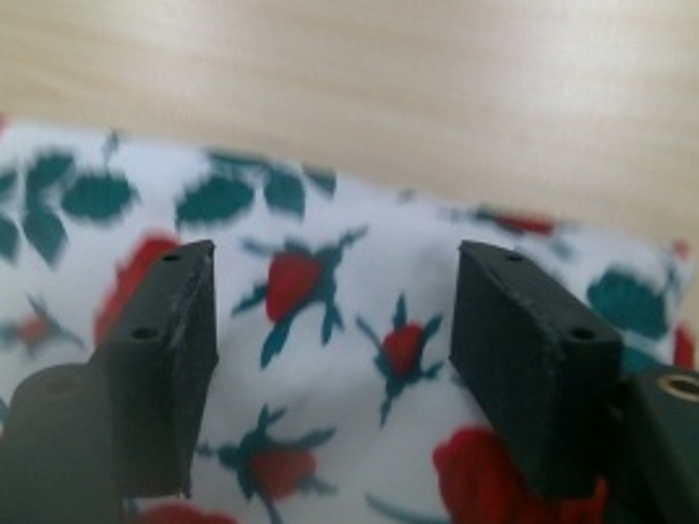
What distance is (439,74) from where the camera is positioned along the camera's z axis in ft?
0.561

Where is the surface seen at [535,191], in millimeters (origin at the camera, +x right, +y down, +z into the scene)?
(47, -18, 151)

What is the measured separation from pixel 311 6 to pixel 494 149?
79mm

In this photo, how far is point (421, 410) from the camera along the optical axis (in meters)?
0.100

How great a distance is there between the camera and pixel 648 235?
5.74 inches

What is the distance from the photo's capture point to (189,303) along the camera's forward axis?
80 millimetres

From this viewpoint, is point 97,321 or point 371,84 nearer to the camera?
point 97,321

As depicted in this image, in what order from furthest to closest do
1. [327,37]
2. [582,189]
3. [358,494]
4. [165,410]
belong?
[327,37]
[582,189]
[358,494]
[165,410]

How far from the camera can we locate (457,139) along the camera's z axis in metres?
0.158

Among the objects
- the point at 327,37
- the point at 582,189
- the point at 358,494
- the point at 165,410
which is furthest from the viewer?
the point at 327,37

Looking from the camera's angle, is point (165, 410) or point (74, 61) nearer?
point (165, 410)

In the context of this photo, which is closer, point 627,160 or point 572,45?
point 627,160

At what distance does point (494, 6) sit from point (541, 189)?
0.247 feet

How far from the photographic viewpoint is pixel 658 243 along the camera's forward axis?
14.4 centimetres

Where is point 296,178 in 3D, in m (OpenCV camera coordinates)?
(-0.014, -0.021, 0.142)

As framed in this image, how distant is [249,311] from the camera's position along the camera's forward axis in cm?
11.9

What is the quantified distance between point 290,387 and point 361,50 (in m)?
0.109

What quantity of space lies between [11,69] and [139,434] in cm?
14.5

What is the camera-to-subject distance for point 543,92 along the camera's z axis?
169 millimetres

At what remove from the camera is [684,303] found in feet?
0.450

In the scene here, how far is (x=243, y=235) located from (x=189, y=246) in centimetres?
3.3

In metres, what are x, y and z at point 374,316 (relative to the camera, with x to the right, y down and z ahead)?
(0.005, 0.012, 0.122)

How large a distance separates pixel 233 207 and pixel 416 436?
70 millimetres
